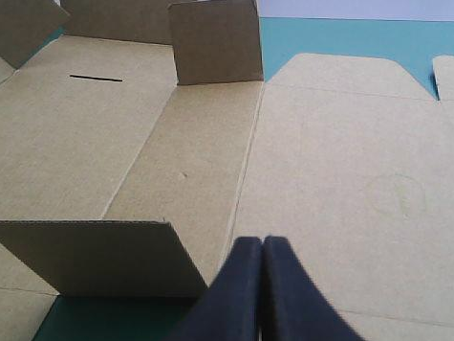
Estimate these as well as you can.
Tell me the sideways offset of the brown box seen at [363, 197] relative to the end effector. Roughly is fine. Answer in a sentence.
In the left-right direction, the brown box seen at [363, 197] is displaced from the claw by 0.08 m to the right.
Forward gap along the approach axis between gripper tips and the brown box seen at [363, 197]? Roughly is fine. Answer in a sentence.
Along the gripper's pointing direction, the brown box seen at [363, 197] lies ahead of the fingertips by 0.22 m.
